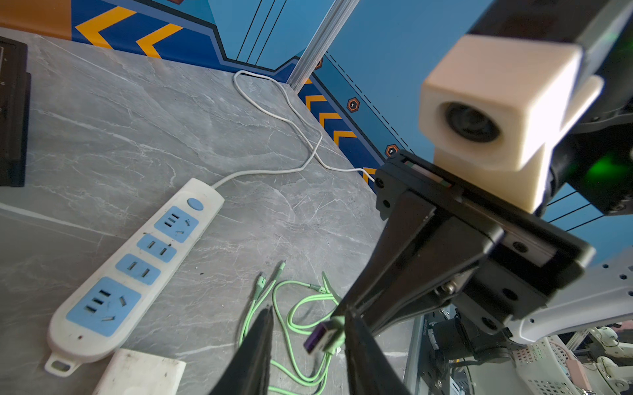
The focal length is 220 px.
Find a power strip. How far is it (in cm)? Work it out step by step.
Location: (95, 320)
Opposite edges: (109, 258), (152, 302)
Size in the image = sqrt((152 - 109)^2 + (302 - 258)^2) = 62 px
Physical size ≈ 5.3 cm
Distance = focal length * physical size / size in the image = 220 * 5.3 / 62 = 18.8 cm
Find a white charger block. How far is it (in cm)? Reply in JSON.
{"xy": [139, 373], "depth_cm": 16.8}
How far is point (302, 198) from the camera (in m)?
0.47
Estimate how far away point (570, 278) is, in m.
0.10
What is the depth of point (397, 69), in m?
0.67
